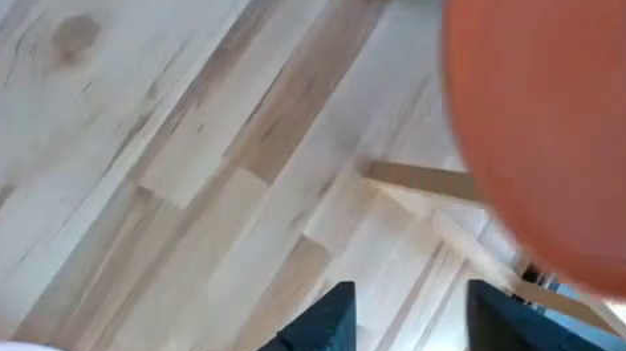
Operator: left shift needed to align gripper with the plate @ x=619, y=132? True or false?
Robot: False.
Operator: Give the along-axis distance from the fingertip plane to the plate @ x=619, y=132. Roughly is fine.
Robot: 9 cm.
